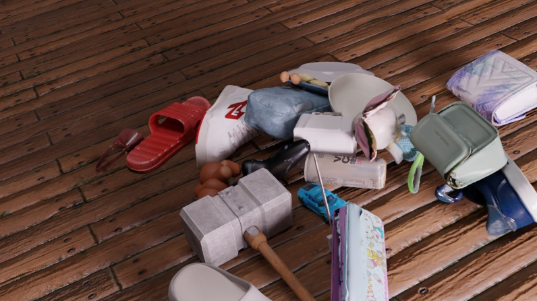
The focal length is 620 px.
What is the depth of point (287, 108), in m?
1.138
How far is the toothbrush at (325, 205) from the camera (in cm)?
91.6
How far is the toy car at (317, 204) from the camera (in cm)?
103.8
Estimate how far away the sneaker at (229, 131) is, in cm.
121.7
